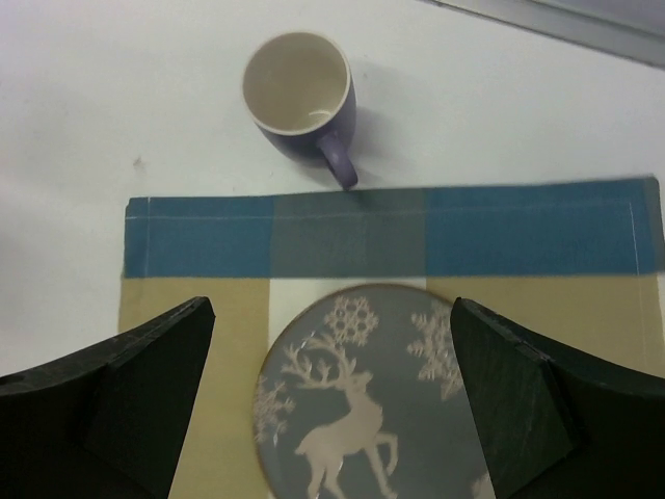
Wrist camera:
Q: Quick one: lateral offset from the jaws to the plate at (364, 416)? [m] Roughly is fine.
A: right: 0.03
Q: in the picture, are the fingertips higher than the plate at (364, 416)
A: yes
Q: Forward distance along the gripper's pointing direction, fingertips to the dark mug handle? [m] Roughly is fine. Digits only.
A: 0.16
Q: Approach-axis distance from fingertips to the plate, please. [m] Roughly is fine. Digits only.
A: 0.03
